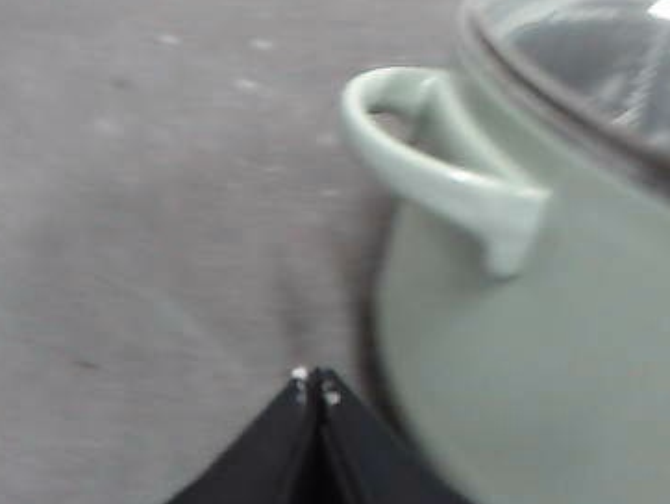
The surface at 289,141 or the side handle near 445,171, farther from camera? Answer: Comparing how far the surface at 289,141 and the side handle near 445,171 are from the camera, the farther is the surface at 289,141.
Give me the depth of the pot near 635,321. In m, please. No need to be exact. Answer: The z-distance from the camera to the pot near 635,321 is 0.19 m.
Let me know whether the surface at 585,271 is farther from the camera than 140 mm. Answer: yes
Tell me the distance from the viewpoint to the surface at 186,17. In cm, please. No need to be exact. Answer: The camera is separated from the surface at 186,17 by 60 cm.
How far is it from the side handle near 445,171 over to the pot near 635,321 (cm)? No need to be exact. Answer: Taking depth into account, the side handle near 445,171 and the pot near 635,321 are 5 cm apart.
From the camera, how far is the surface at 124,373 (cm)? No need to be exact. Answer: The z-distance from the camera to the surface at 124,373 is 30 cm.
